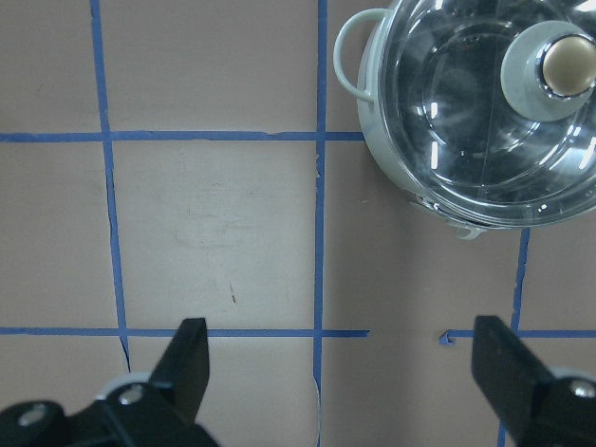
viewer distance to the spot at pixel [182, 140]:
49.9 cm.
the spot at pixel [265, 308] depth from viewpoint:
54.0 cm.
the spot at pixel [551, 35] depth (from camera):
30.0 cm.
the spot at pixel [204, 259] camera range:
52.8 cm.
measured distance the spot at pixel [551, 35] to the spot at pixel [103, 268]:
50.2 cm.
